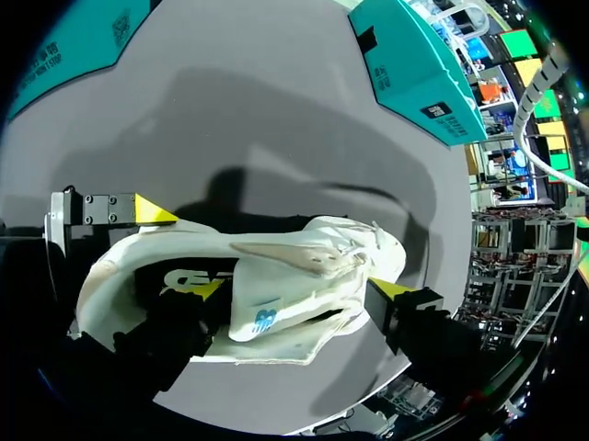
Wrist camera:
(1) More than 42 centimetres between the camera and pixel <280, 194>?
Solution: Nope.
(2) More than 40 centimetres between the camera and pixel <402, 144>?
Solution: Nope.
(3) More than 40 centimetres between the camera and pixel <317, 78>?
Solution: Nope.
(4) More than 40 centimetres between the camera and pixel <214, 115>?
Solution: Nope.
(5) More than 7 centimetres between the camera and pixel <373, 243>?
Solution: Yep.
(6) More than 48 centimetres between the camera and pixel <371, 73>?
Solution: Nope.
